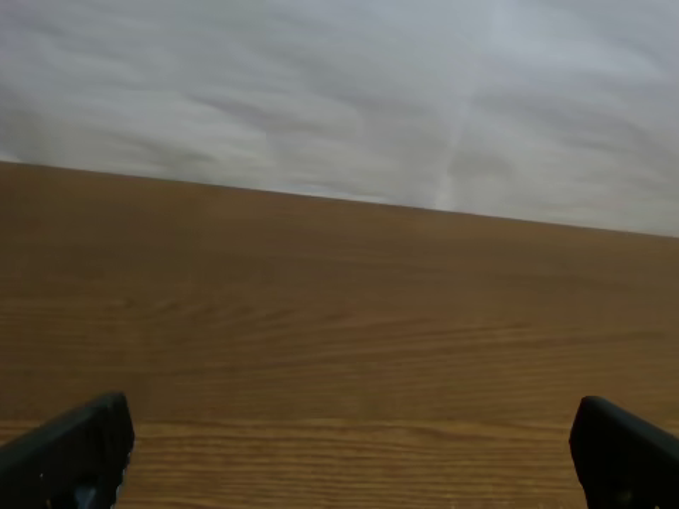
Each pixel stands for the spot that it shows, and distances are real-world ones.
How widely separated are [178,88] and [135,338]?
0.336 m

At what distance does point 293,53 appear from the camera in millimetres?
549

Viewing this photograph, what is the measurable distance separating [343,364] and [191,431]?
124 millimetres

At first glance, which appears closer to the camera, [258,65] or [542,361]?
[542,361]

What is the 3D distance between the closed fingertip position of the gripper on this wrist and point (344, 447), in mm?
220

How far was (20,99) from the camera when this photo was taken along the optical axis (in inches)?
21.18

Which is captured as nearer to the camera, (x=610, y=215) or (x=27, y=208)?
(x=27, y=208)

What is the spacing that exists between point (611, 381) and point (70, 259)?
50.1 centimetres

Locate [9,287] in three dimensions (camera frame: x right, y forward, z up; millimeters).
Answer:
(-269, 375, -27)

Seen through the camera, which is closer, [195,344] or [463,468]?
[463,468]

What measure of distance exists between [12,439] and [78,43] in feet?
1.437

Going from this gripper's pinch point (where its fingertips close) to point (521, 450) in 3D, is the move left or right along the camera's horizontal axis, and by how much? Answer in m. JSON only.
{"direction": "right", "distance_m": 0.126}

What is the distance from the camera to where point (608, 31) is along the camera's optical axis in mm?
574

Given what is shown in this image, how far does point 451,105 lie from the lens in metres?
0.602

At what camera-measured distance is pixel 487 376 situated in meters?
0.379

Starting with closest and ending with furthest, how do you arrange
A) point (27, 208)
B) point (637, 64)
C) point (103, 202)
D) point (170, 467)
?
point (170, 467) → point (27, 208) → point (103, 202) → point (637, 64)

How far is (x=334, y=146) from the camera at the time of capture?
2.015 feet

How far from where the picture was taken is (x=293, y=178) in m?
0.631

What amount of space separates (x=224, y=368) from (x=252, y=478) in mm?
92

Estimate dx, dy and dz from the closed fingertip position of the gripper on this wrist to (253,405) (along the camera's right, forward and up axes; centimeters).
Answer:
(-6.0, 21.8, -6.7)

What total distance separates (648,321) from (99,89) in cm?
68.6

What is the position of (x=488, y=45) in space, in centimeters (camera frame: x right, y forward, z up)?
(18.7, 56.9, 26.1)

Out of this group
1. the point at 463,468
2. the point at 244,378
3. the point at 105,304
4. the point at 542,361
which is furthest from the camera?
the point at 542,361

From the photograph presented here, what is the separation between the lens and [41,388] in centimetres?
29.8

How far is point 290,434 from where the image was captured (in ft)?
0.980

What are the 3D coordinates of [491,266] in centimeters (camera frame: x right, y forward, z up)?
(18.5, 55.4, -1.5)

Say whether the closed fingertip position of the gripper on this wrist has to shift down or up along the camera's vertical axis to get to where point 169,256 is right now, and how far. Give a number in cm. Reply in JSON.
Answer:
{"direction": "up", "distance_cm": 3.4}
